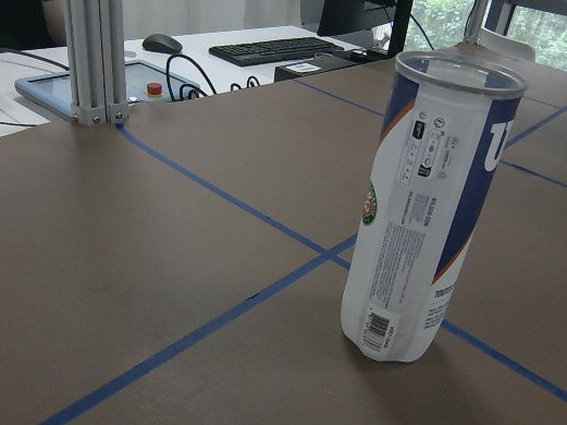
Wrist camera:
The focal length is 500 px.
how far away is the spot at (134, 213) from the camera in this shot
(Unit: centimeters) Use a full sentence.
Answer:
In camera coordinates, the spot at (134, 213) has a depth of 50.6 cm.
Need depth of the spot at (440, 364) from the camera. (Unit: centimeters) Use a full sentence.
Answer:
The range from the camera to the spot at (440, 364) is 37.7 cm.
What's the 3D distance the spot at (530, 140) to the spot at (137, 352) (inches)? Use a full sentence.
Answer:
As the crow flies, the spot at (530, 140) to the spot at (137, 352) is 28.8 in.
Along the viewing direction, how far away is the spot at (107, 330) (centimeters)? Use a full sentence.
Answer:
From the lens, the spot at (107, 330) is about 37.1 cm away.
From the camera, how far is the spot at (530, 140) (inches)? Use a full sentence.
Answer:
The depth of the spot at (530, 140) is 32.6 in.
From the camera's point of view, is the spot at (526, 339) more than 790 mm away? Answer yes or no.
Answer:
no
